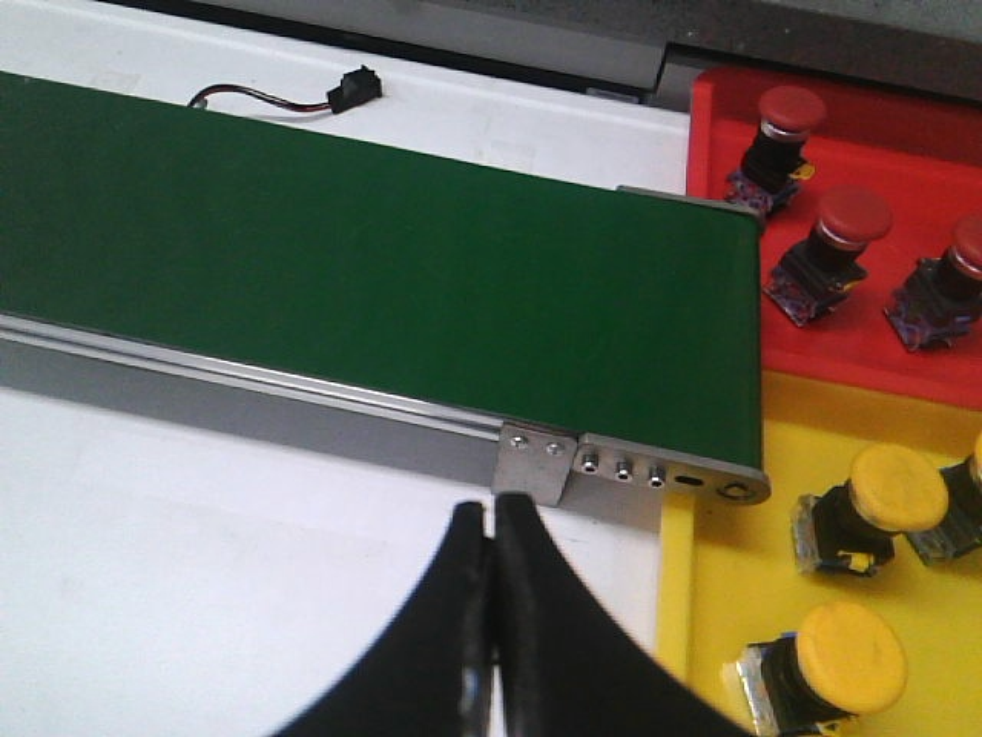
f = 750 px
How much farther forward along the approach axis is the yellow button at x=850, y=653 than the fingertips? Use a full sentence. The forward distance from the fingertips along the approach axis to the yellow button at x=850, y=653 is 10.8 cm.
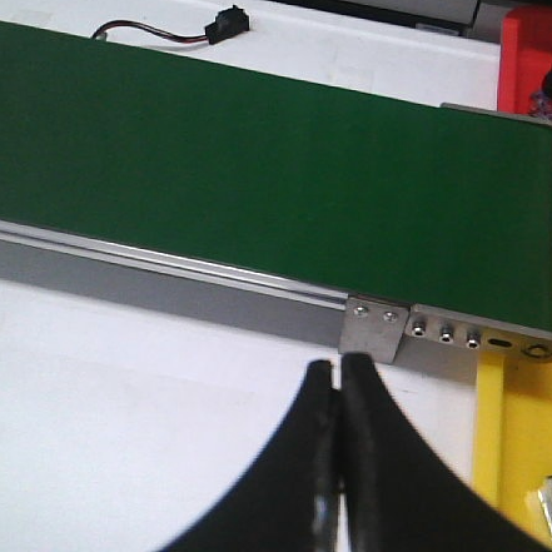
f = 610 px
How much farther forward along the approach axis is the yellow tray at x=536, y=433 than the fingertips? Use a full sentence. The forward distance from the fingertips along the approach axis to the yellow tray at x=536, y=433 is 18.7 cm.
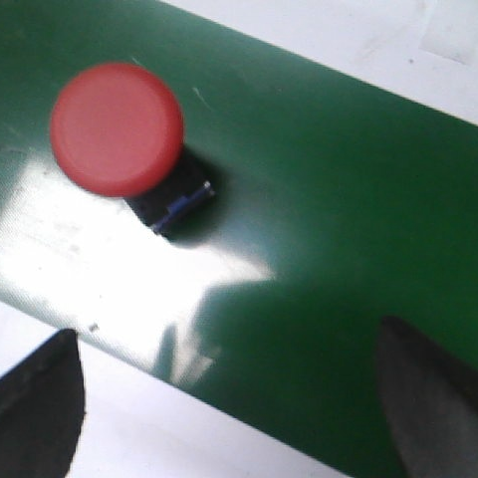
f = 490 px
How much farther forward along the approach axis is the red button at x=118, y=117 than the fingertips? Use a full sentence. The forward distance from the fingertips along the approach axis to the red button at x=118, y=117 is 3.1 cm.
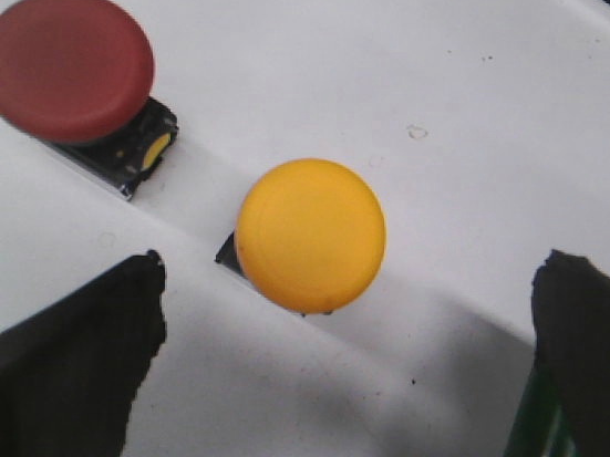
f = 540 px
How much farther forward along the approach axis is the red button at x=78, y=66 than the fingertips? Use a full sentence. The forward distance from the fingertips along the approach axis to the red button at x=78, y=66 is 3.6 cm.
